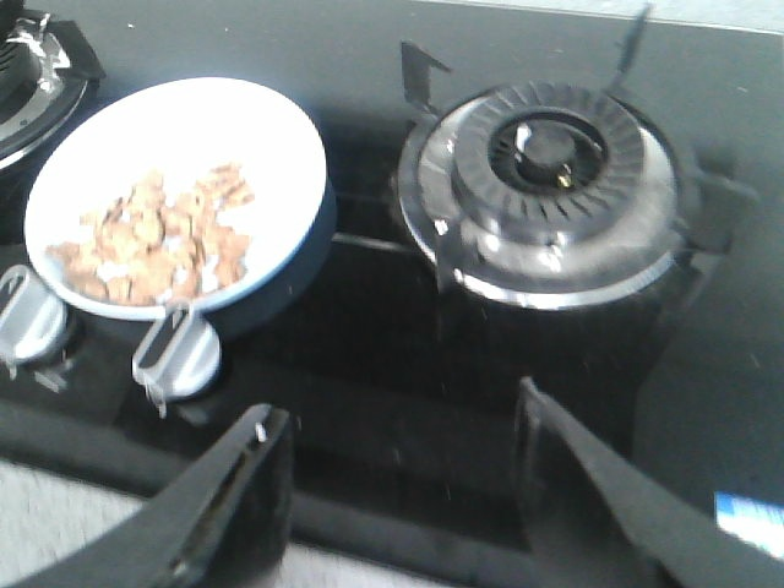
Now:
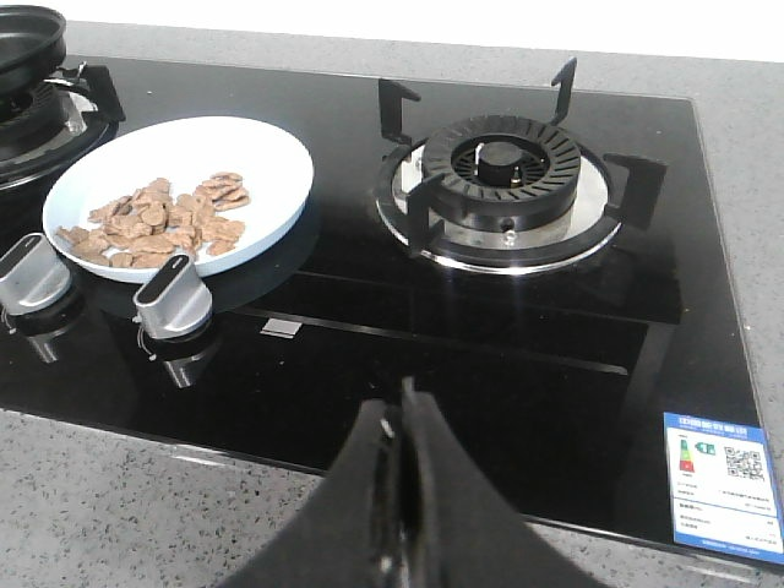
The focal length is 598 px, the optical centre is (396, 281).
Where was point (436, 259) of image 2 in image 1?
[469, 283]
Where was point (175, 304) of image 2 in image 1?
[180, 361]
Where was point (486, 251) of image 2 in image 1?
[526, 280]
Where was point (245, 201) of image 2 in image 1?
[249, 200]
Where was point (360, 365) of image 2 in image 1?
[386, 428]
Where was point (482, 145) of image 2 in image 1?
[526, 129]
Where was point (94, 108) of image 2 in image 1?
[69, 64]
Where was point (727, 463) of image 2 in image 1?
out of view
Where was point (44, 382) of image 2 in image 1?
[52, 440]
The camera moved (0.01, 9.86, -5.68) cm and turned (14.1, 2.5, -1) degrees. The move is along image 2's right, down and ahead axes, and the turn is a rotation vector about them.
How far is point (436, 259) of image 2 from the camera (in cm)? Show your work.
Same point in image 1: (469, 283)
Lens distortion: small
With the camera's turn undone = (469, 283) rotated by (-14.1, -2.5, 1) degrees = (443, 434)
Shift in y = 434 − 259 = 175 px
Pixels from centre = 434 − 281 = 153 px
Depth = (focal length × move down − pixels from centre × move ahead) / shift = (598 × 9.86 − 153 × (-5.68)) / 175 = (5896.28 − (-869.04)) / 175 = 6765.32 / 175 = 38.7 cm
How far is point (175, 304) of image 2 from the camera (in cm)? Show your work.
Same point in image 1: (180, 361)
Lens distortion: small
With the camera's turn undone = (180, 361) rotated by (-14.1, -2.5, 1) degrees = (131, 518)
Shift in y = 518 − 304 = 214 px
Pixels from centre = 518 − 281 = 237 px
Depth = (focal length × move down − pixels from centre × move ahead) / shift = (598 × 9.86 − 237 × (-5.68)) / 214 = (5896.28 − (-1346.16)) / 214 = 7242.44 / 214 = 33.8 cm
